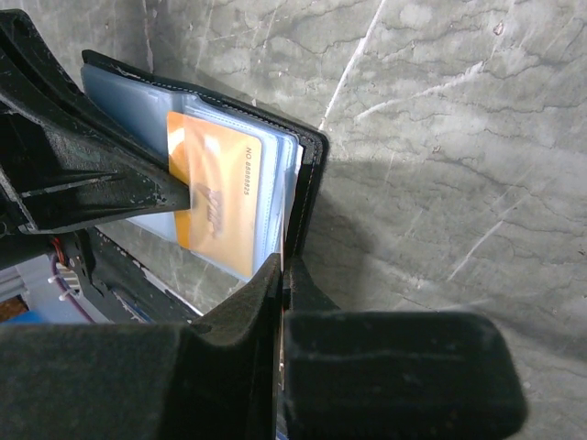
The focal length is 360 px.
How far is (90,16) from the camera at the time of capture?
0.23m

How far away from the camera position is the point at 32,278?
2.025ft

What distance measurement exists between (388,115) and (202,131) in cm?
9.2

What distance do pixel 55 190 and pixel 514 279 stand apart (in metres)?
0.21

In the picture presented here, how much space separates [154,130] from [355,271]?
0.13 m

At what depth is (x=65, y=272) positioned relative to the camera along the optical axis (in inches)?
17.75

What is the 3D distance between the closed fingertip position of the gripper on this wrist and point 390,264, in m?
0.04

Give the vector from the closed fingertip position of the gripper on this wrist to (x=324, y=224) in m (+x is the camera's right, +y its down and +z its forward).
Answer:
(0.014, -0.014, 0.018)

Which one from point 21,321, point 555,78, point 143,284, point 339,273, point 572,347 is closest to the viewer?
point 555,78

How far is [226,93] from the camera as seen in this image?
17.7 cm

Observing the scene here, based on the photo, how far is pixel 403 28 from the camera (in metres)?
0.12

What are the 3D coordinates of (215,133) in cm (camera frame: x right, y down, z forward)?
(-4.1, -4.0, 17.3)

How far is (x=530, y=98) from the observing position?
10.3cm

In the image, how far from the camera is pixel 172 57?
193 mm

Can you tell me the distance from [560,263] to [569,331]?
0.96 inches

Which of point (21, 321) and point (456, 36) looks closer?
point (456, 36)

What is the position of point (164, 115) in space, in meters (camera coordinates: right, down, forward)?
(-0.069, -0.052, 0.183)

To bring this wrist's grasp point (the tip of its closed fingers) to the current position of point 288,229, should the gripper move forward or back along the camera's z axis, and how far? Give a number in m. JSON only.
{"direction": "forward", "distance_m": 0.025}

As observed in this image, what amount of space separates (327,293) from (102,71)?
0.18 m

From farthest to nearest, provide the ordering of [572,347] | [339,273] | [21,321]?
[21,321], [339,273], [572,347]

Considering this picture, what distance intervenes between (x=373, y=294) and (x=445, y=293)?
33 mm

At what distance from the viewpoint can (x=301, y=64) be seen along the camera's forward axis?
14.6cm

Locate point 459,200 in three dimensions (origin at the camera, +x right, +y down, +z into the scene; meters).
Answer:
(0.056, -0.006, 0.125)

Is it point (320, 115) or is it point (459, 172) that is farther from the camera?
point (320, 115)

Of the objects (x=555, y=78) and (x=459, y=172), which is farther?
(x=459, y=172)

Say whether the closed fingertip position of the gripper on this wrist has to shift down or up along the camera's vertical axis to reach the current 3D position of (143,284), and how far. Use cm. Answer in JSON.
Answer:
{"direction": "down", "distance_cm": 4.4}

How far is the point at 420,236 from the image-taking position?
0.14 meters
